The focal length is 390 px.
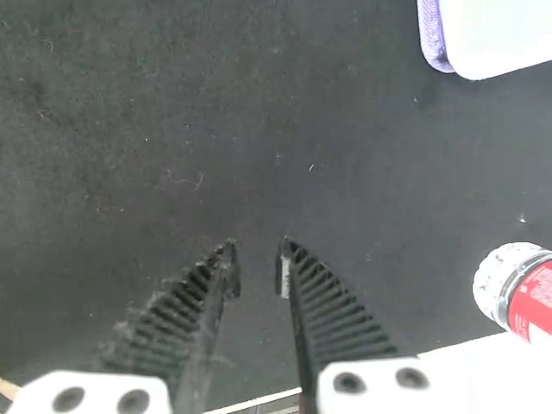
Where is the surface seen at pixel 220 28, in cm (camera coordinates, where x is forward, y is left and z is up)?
(19.9, 2.6, 8.8)

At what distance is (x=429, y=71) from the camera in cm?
23.1

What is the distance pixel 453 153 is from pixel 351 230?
0.082m

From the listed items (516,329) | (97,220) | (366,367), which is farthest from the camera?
(516,329)

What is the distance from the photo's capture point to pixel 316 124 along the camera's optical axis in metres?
0.225

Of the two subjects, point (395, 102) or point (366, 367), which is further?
point (395, 102)

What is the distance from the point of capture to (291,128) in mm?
222

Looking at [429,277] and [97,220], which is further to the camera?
[429,277]

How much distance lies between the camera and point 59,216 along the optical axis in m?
0.204

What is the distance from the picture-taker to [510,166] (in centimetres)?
26.5

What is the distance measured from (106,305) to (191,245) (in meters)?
0.058

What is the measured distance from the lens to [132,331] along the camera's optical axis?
9.0 cm

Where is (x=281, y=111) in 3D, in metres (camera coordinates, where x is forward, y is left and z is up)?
(0.219, -0.006, 0.050)

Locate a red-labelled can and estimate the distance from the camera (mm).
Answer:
(522, 297), 247 mm

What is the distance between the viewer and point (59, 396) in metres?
0.072

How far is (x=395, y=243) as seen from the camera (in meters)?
0.260

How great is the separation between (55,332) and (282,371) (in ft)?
0.466

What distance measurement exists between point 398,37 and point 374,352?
0.628ft
